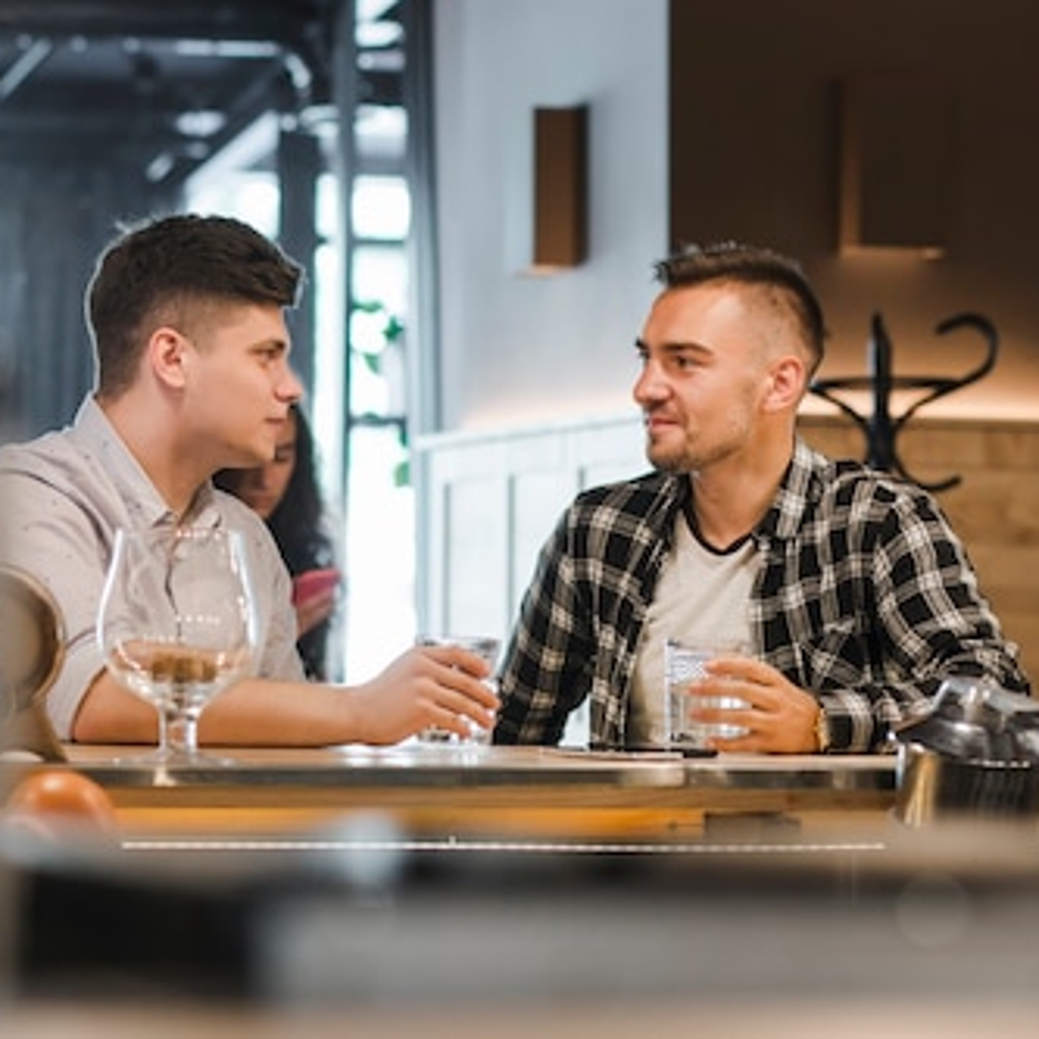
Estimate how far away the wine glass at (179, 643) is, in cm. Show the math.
Endpoints: (169, 523), (169, 762)
Physical size ≈ 21.6 cm
Size in the image = 762 − 523 = 239 px
Focal length ≈ 3220 px
Distance from the camera = focal length × physical size ÷ size in the image = 3220 × 21.6 ÷ 239 = 291.0 cm
